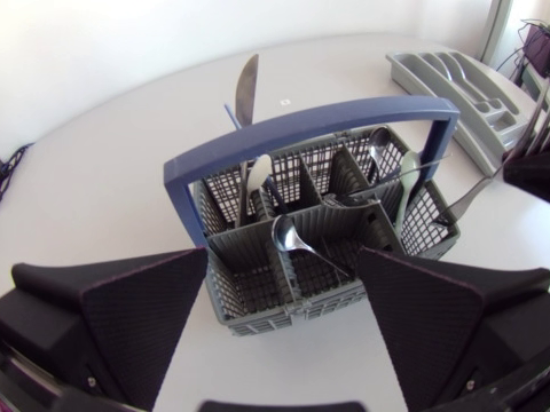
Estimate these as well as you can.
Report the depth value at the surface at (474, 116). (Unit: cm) About 38.3 centimetres.
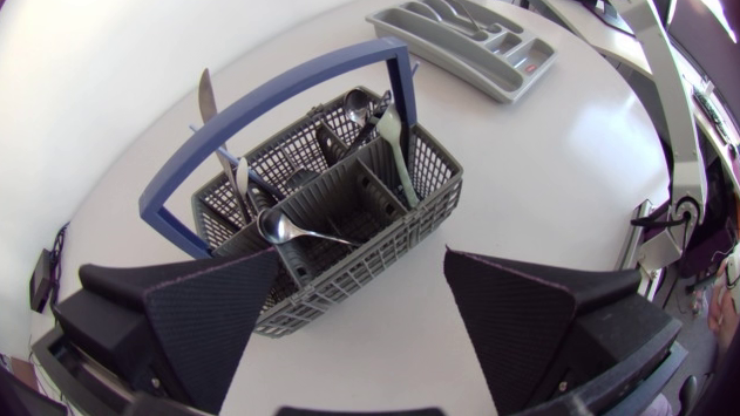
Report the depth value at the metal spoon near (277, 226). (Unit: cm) About 20.3 centimetres.
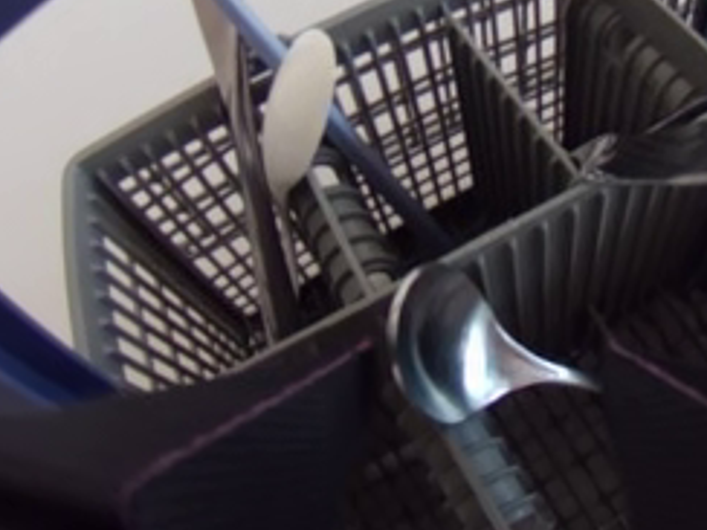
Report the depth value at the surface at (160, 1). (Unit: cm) About 37.6 centimetres.
